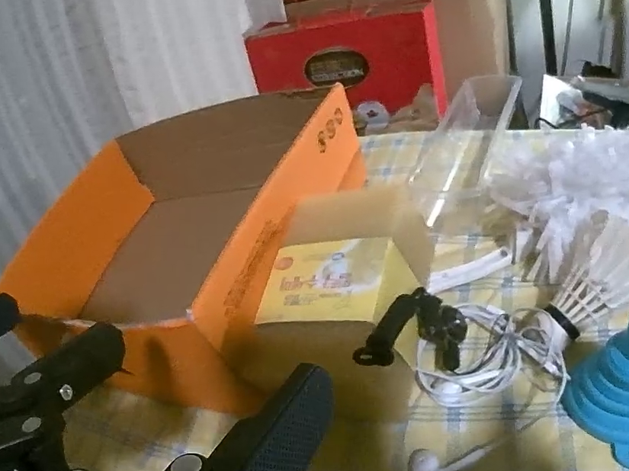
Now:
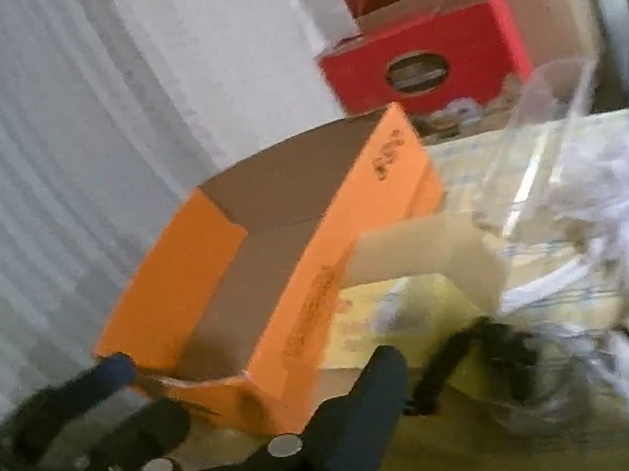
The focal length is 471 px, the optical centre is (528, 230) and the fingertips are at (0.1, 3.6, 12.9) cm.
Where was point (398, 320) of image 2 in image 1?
[345, 278]
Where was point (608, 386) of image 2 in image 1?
[535, 359]
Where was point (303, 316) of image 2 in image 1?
[246, 267]
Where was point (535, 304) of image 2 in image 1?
[459, 287]
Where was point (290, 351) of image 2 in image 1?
[232, 300]
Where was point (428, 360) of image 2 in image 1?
[379, 315]
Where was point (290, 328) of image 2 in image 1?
[235, 276]
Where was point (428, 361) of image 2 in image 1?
[379, 316]
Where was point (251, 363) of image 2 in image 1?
[195, 305]
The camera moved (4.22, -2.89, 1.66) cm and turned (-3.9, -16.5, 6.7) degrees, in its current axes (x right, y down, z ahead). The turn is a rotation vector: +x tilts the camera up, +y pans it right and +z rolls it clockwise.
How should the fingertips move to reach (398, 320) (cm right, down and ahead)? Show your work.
Same point in image 1: (345, 278)
Lens distortion: small
Corrected for the turn = (345, 278) rotated by (3.9, 16.5, -6.7) degrees = (494, 256)
Shift in x = 494 - 398 = 96 px
Pixels from centre = 494 - 528 = -34 px
Depth = (focal length * move right - pixels from centre * move ahead) / shift = (471 * 4.22 - (-34) * 1.66) / 96 = (1987.62 - (-56.44)) / 96 = 2044.06 / 96 = 21.3 cm
Right of the camera ~ -6.2 cm
Down from the camera ~ 4.2 cm
From the fingertips = (right, down, depth) - fingertips = (-6.2, 4.2, 21.3) - (0.1, 3.6, 12.9) = (-6.3, 0.6, 8.4) cm
Between the fingers? no
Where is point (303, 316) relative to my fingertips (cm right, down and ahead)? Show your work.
Same point in image 1: (246, 267)
Lens distortion: too large to triangulate
Estimated depth ~ 22.2 cm
Right of the camera ~ -11.7 cm
Down from the camera ~ 4.5 cm
From the fingertips = (right, down, depth) - fingertips = (-11.7, 4.5, 22.2) - (0.1, 3.6, 12.9) = (-11.8, 0.9, 9.3) cm
Between the fingers? no
